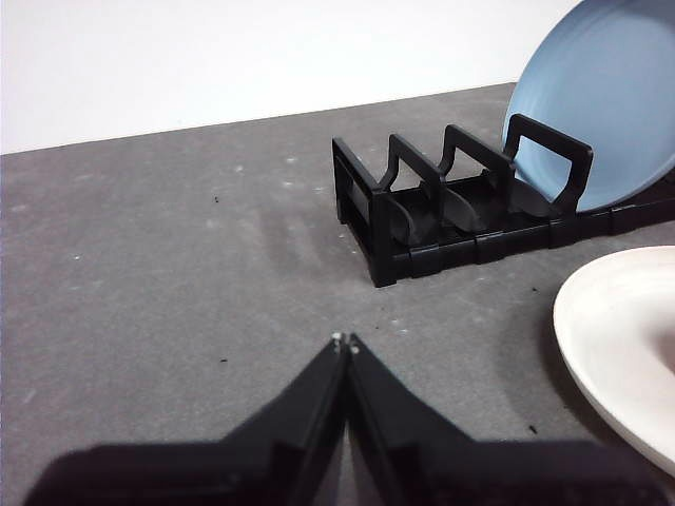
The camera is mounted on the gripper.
**Question:** What margin of depth does pixel (437, 61) have over pixel (432, 429)?
**Answer:** Around 72cm

**Question:** Which is closest to the camera between pixel (197, 432) and pixel (137, 219)?
**Answer:** Pixel (197, 432)

**Question:** What's the camera depth reading for pixel (622, 322)?
**Answer:** Around 30cm

**Question:** Tell me how far into the scene pixel (220, 247) sits, measured from the camera.
**Answer:** Around 42cm

**Question:** How far apart, point to point, are pixel (622, 322) and pixel (437, 61)?
**Answer:** Around 62cm

**Question:** Give me the direct distance from pixel (424, 55) to pixel (137, 219).
**Answer:** Around 54cm

**Question:** Guess how far pixel (424, 55) is from the lens.
**Answer:** Around 79cm

